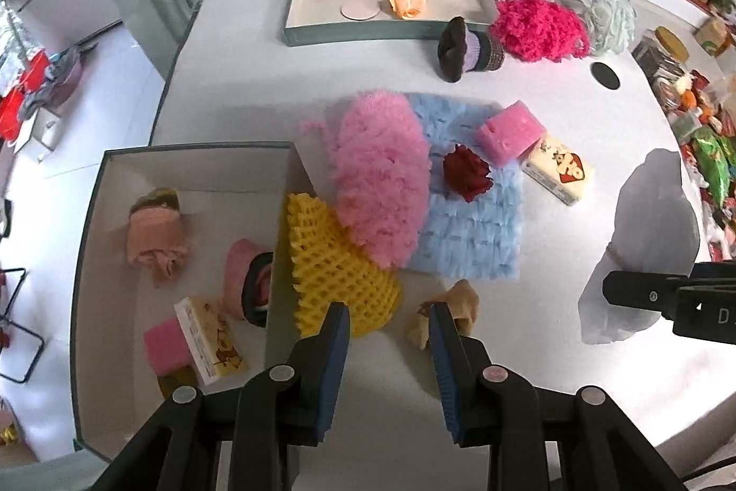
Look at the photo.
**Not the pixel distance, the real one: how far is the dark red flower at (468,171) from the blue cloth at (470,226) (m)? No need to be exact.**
0.06 metres

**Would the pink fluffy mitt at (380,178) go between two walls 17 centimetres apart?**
yes

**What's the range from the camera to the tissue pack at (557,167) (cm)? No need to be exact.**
31 centimetres

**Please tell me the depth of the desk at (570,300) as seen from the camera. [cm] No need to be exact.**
29 centimetres

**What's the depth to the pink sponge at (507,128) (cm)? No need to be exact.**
31 centimetres

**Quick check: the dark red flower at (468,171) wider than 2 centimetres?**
yes

